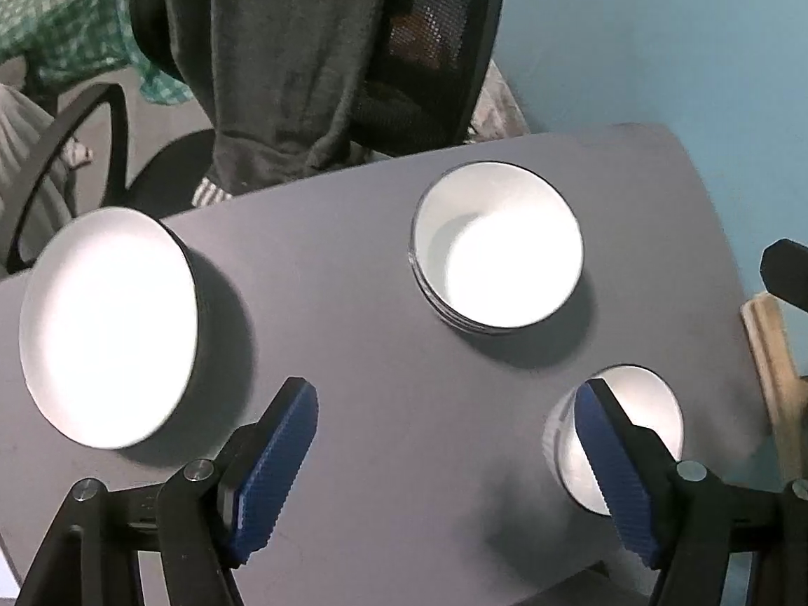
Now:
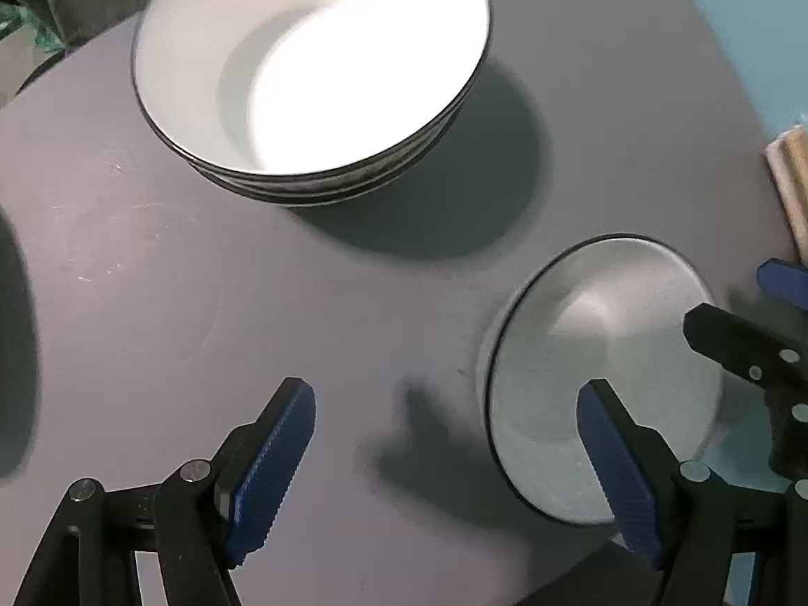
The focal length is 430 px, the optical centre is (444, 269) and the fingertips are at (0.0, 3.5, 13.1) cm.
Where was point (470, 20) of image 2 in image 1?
[568, 254]
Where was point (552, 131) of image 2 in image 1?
[599, 295]
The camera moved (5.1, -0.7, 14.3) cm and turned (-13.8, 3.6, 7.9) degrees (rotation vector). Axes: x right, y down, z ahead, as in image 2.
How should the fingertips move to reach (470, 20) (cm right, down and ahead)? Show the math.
In image 1: (568, 254)
Lens distortion: too large to triangulate
Estimated depth ≈ 12.3 cm
Right of the camera ≈ 0.9 cm
Down from the camera ≈ -8.1 cm
Offset = (right, down, depth) - fingertips = (0.9, -8.1, 12.3) - (0.0, 3.5, 13.1) = (0.9, -11.6, -0.8) cm
Would closing now pinch that exact spot? no
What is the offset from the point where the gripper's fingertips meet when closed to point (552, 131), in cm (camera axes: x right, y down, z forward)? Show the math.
In image 1: (599, 295)
Lens distortion: too large to triangulate
Estimated depth ≈ 19.9 cm
Right of the camera ≈ 5.3 cm
Down from the camera ≈ -6.8 cm
Offset = (right, down, depth) - fingertips = (5.3, -6.8, 19.9) - (0.0, 3.5, 13.1) = (5.3, -10.3, 6.8) cm
Would closing now pinch that exact spot? no
